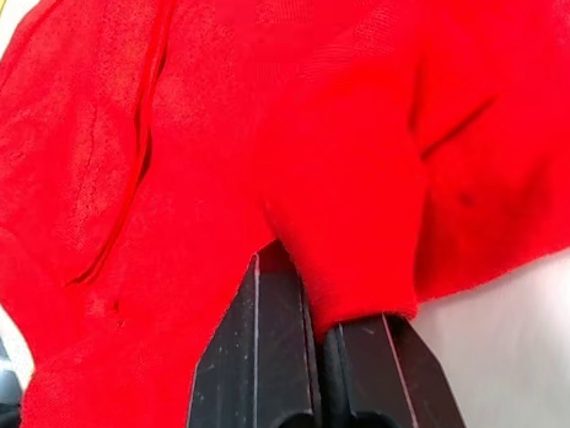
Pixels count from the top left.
> camera to the point at 42,214 distance pls
Answer in cm.
It's about 17.1 cm away.
> Could you tell me how far apart the point at 42,214 and the point at 127,20 really are? Answer in cm.
Roughly 7.5 cm in a straight line.
> Give the depth of the point at 62,177 relative to the camera. Answer in cm.
Depth: 17.0 cm.
> how far between the point at 527,247 and the point at 91,358
Answer in cm.
Around 11.7 cm.
> Measure the straight-line distance from the point at 544,411 to the point at 62,177. Answer in cm.
The distance is about 15.9 cm.
> Between the point at 527,247 and the point at 41,78, which is nearer the lens?
That would be the point at 527,247.
